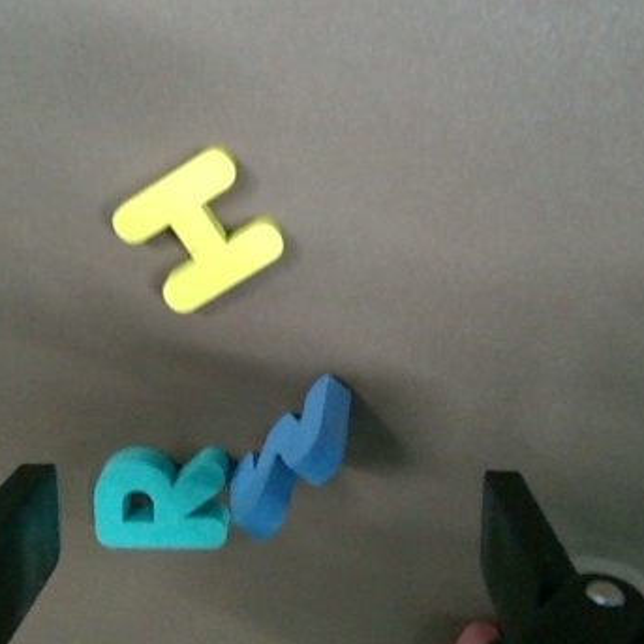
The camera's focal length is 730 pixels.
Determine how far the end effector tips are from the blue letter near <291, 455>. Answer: That's about 13 millimeters.
